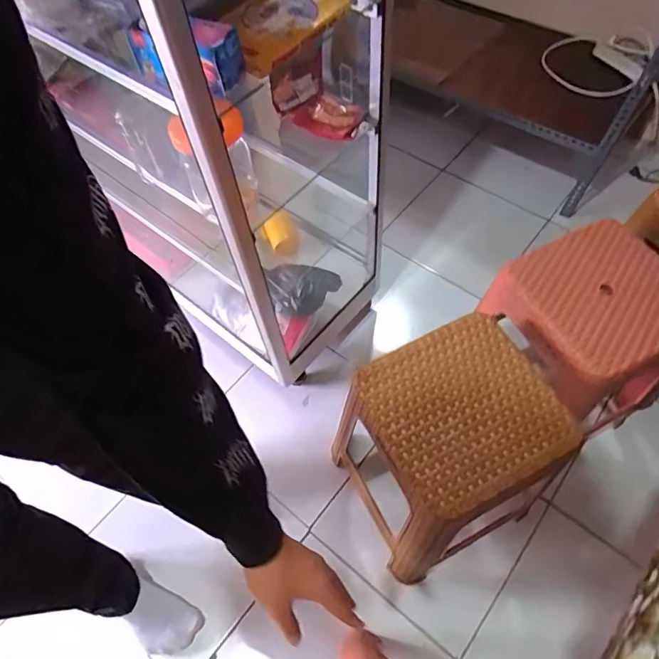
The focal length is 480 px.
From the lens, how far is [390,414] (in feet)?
2.52

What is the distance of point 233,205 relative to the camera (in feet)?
2.30

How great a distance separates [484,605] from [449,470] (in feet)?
1.73

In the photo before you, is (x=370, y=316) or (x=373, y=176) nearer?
(x=373, y=176)

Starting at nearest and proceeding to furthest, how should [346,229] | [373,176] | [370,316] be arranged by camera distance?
[373,176], [370,316], [346,229]

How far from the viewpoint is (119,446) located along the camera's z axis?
1.405 feet

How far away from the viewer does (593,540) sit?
1072 mm

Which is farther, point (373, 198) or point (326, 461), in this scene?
point (326, 461)

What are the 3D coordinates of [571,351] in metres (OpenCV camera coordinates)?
(0.410, 0.038, 0.813)

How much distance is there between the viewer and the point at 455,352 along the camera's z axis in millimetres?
824

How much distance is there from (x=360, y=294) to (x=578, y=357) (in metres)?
0.59

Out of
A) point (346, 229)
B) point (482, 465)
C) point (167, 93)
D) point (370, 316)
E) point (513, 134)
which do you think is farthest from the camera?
point (513, 134)

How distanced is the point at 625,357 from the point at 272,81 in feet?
2.50

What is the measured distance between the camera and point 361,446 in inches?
47.62

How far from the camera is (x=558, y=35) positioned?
5.347 feet

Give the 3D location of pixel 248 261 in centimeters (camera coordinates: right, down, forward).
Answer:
(-13.6, -11.4, 80.1)

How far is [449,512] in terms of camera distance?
0.68 metres

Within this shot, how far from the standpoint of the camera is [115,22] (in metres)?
0.70

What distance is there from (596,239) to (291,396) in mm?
811

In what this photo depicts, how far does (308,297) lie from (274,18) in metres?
0.59

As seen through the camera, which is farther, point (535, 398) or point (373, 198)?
point (373, 198)

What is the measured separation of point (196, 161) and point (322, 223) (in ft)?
3.21

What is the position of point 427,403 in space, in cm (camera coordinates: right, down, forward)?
(15.8, 12.0, 77.4)
